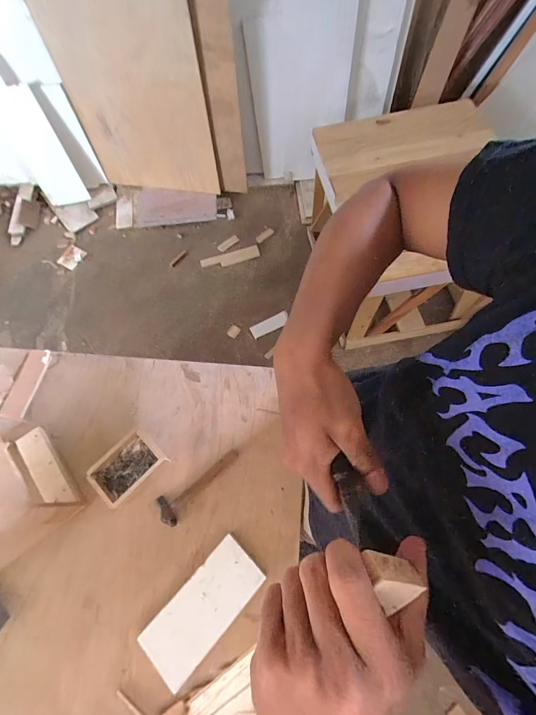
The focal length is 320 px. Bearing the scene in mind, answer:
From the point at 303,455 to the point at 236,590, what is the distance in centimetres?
45.4

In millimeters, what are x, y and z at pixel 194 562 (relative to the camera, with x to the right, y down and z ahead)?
(-138, 388, 607)

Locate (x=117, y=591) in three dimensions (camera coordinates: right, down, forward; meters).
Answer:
(-0.278, 0.431, 0.593)

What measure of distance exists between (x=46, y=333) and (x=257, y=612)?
5.745 feet

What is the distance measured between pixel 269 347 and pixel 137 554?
3.600 feet

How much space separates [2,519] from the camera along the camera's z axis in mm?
470

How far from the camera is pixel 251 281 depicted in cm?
177.0

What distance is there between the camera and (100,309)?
162.8 cm

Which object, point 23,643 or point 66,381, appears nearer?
point 23,643

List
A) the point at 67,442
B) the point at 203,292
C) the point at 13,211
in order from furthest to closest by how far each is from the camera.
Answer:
the point at 13,211, the point at 203,292, the point at 67,442

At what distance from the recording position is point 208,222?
1.899 meters

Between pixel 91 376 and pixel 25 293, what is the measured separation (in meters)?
1.483

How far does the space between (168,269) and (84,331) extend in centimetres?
55.5

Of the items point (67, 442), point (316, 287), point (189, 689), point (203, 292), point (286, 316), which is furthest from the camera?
point (203, 292)

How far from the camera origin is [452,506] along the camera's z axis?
0.253 m

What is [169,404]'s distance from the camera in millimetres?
708

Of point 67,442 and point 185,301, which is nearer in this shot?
point 67,442

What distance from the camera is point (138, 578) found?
59.9 centimetres

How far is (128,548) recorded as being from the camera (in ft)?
2.026

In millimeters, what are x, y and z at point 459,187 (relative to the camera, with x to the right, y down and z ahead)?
(158, -140, 266)

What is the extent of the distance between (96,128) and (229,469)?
2129 millimetres

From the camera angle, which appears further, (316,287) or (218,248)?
(218,248)

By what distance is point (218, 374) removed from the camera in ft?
2.399
